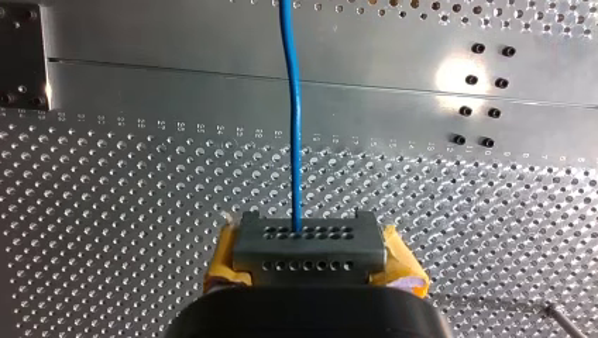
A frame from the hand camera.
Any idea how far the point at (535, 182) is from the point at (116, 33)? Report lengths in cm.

Roughly 45.3 centimeters.

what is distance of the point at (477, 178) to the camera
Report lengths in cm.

Roughly 45.4 centimeters.

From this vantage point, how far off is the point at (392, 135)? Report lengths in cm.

Roughly 43.9 centimeters.

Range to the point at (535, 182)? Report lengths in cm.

Roughly 45.6 centimeters.

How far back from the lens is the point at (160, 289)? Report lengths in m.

Roughly 0.495 meters.

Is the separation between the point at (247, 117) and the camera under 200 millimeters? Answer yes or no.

No.

